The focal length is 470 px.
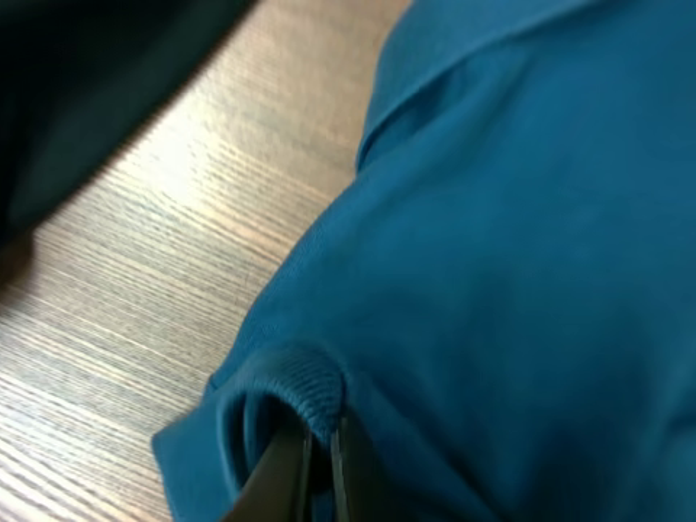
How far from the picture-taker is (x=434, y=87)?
0.621ft

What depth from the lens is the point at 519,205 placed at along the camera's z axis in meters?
0.200

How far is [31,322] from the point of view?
0.194 meters

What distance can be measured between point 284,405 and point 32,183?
0.167 metres

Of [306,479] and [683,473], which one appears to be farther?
[683,473]

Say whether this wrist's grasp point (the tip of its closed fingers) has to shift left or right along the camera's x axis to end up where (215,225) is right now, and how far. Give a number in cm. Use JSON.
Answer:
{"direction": "left", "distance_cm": 5.1}

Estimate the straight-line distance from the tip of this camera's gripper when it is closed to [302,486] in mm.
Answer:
32

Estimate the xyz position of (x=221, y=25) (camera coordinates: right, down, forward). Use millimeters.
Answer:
(-53, -99, 194)

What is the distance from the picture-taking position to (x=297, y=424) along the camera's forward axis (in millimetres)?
83

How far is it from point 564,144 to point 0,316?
251 millimetres

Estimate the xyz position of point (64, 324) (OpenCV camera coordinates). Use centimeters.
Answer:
(-12.1, 2.7, 19.4)

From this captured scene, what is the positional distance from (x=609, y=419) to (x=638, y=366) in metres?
0.024

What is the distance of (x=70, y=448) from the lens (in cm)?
19.4

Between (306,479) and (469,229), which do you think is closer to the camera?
(306,479)

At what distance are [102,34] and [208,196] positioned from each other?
0.243 ft

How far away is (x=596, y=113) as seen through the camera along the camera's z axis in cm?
19.9

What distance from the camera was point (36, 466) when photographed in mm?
193

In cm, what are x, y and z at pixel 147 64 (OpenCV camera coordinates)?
(-8.3, -8.1, 18.9)

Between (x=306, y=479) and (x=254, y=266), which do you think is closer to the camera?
(x=306, y=479)

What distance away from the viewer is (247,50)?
198mm

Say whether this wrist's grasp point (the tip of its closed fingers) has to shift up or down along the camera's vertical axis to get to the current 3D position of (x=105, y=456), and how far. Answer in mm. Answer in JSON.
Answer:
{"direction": "down", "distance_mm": 49}

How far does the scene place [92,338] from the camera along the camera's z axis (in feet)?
0.638

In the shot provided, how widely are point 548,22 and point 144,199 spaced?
0.591 feet

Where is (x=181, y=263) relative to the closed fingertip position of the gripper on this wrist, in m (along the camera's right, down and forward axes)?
(-0.065, -0.033, 0.101)

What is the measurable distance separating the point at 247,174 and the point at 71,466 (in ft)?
0.476
